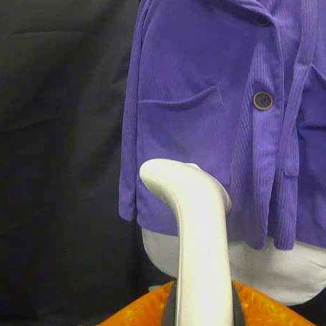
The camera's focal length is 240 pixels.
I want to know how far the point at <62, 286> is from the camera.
Roughly 87.0cm.

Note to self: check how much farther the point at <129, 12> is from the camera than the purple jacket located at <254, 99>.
Roughly 57.4cm.

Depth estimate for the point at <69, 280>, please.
Roughly 88.9cm.

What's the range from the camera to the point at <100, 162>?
Roughly 90.3cm.

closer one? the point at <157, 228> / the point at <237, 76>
The point at <237, 76>.

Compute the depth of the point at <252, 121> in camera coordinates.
Roughly 23.9cm.

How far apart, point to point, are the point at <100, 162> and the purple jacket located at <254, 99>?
Roughly 75.1cm.

